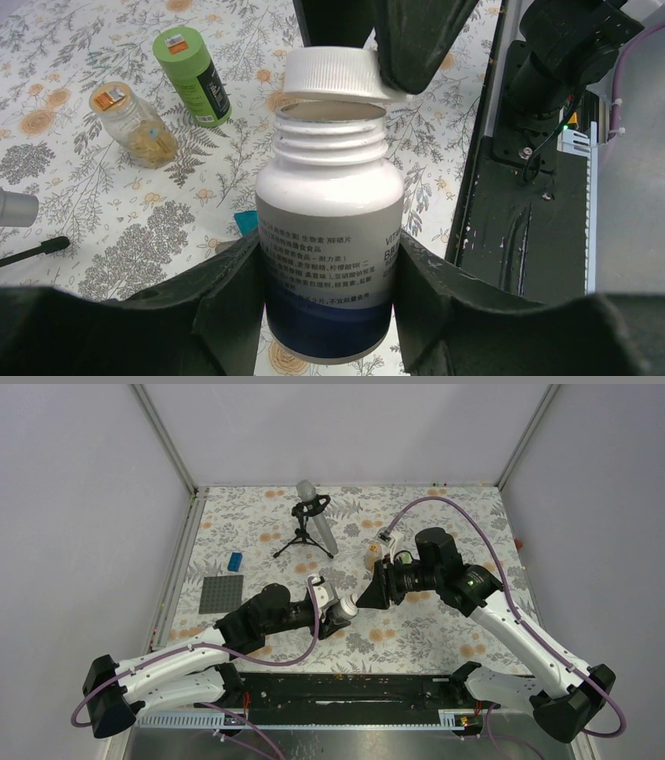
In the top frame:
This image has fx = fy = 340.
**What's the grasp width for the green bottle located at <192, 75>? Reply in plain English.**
I'd put it at 4.7 cm.

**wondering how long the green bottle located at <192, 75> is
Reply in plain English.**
About 11.2 cm, I think.

